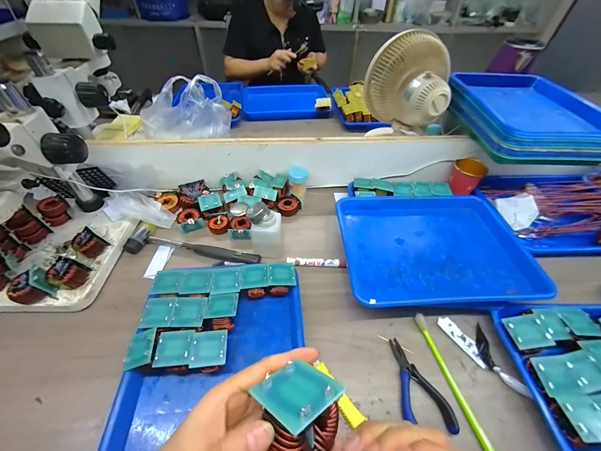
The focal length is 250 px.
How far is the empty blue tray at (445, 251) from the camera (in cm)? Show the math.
Edges: (351, 289), (556, 286)
Actual size across the line of sight: about 39.8 cm
Size in the image = sqrt((556 - 351)^2 + (289 - 286)^2) = 205 px
Distance = focal length * actual size / size in the image = 250 * 39.8 / 205 = 48.5 cm
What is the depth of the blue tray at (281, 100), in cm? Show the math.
Edges: (241, 102), (330, 98)
Actual size across the line of sight: about 36.3 cm
Size in the image = sqrt((330 - 241)^2 + (102 - 98)^2) = 89 px
Distance = focal length * actual size / size in the image = 250 * 36.3 / 89 = 102.0 cm
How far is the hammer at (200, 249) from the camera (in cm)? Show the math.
Edges: (123, 244), (260, 255)
Actual size across the line of sight: about 27.3 cm
Size in the image = sqrt((260 - 123)^2 + (255 - 244)^2) = 137 px
Distance = focal length * actual size / size in the image = 250 * 27.3 / 137 = 49.8 cm
